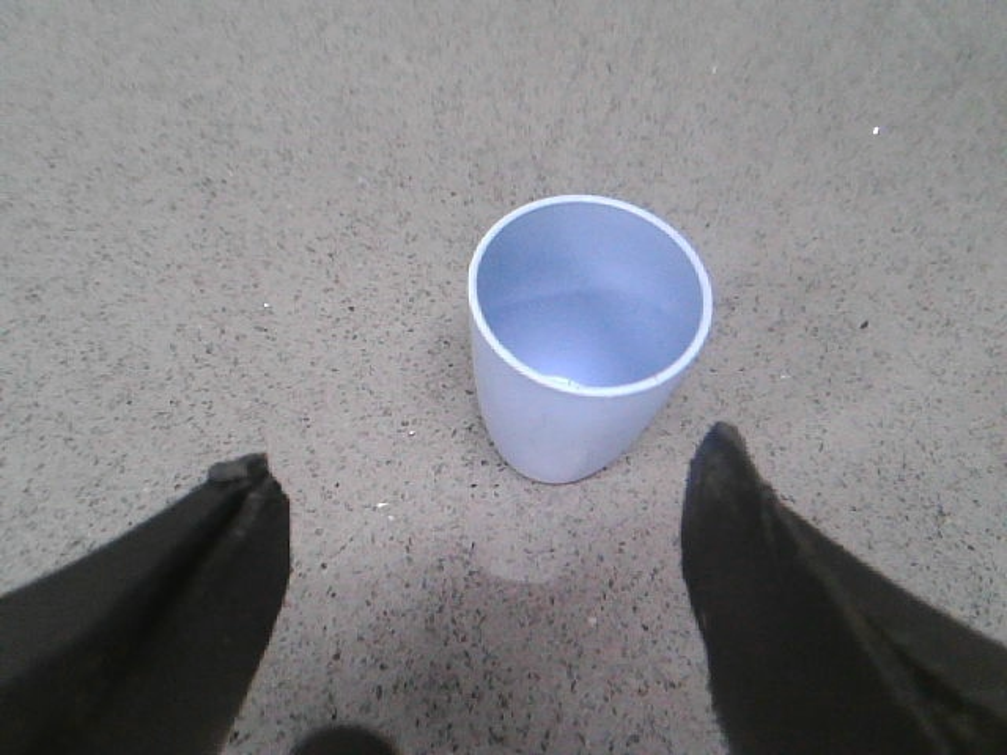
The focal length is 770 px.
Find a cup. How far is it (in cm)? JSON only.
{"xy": [592, 298], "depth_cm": 30.5}
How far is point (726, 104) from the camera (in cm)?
45.7
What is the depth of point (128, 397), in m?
0.332
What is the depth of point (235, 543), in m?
0.091
